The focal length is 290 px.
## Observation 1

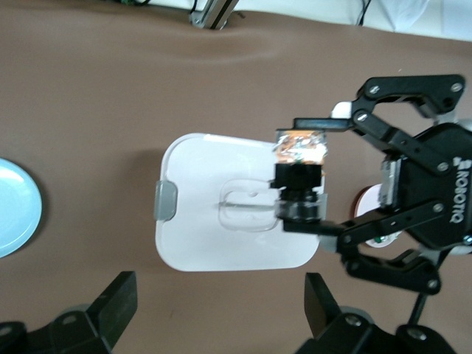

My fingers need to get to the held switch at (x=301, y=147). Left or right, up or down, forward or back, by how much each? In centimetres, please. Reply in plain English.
5.9 centimetres to the right, 8.2 centimetres up and 6.3 centimetres forward.

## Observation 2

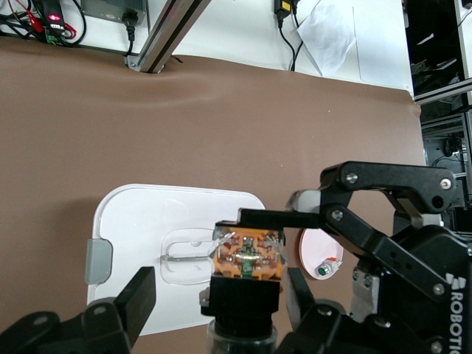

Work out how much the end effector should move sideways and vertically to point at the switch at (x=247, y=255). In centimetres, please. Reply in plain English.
The move is 1.5 centimetres to the right and 2.4 centimetres up.

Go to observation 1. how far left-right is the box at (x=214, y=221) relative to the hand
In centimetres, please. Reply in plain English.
Roughly 3.2 centimetres to the left for the box at (x=214, y=221).

